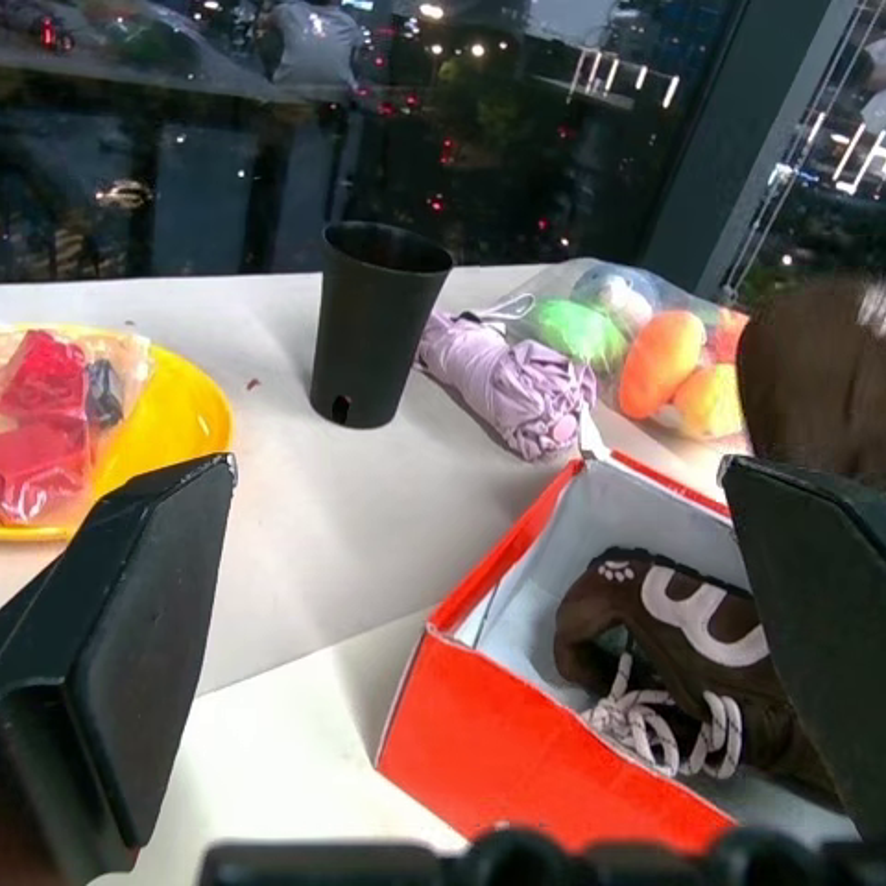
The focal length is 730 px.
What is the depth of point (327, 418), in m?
0.452
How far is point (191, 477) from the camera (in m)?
0.088
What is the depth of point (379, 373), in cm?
42.8
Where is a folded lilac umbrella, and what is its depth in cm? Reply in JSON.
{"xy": [514, 381], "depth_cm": 45.4}
